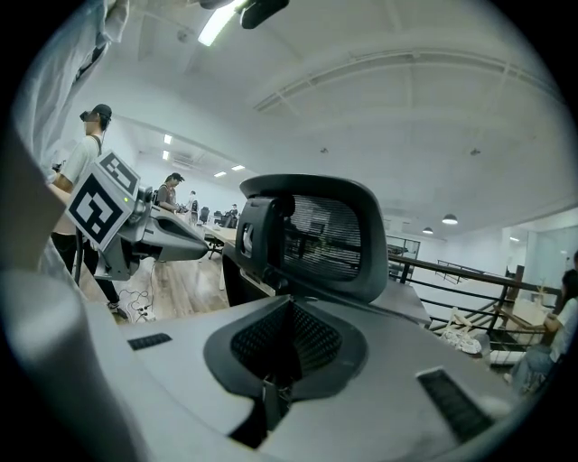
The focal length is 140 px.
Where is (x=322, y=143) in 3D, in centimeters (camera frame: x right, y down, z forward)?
(70.8, -184.6, 265.1)

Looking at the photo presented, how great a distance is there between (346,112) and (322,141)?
80.0 centimetres

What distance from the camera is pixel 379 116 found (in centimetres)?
170.1

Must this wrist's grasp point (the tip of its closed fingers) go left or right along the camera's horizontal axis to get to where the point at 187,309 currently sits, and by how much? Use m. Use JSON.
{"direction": "left", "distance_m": 1.069}

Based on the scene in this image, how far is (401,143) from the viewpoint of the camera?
6.523ft

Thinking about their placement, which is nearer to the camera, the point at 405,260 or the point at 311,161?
the point at 405,260

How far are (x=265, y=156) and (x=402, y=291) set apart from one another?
2.930m

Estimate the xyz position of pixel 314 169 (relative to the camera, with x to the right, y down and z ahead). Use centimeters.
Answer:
(61.0, -148.8, 323.0)

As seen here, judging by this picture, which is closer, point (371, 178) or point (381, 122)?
point (381, 122)

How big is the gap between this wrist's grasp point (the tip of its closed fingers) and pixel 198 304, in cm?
171.2

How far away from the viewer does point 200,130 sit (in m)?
1.620

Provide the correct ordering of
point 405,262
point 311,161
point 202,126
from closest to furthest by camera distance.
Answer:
point 405,262 → point 202,126 → point 311,161

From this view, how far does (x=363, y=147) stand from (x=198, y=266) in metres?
4.030

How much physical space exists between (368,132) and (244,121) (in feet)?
7.628

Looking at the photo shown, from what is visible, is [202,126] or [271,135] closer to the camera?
[202,126]

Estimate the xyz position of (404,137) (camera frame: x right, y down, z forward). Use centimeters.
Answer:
(216.3, -172.9, 184.0)

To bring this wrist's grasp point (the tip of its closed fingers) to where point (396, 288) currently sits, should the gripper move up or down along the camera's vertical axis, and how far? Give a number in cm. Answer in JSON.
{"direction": "down", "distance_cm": 48.4}

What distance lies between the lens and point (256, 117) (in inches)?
81.62

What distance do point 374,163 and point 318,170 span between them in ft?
4.539

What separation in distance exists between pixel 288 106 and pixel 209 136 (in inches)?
57.80

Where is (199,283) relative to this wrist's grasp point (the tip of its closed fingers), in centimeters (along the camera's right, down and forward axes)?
(-128.0, 73.2, 152.2)

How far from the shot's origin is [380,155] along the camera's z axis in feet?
8.137

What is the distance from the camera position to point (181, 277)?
1604 millimetres

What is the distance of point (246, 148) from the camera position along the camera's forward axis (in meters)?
2.213

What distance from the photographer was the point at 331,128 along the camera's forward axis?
224.2 centimetres

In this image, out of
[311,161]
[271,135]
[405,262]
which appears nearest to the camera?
[405,262]

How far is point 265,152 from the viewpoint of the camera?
8.131 feet
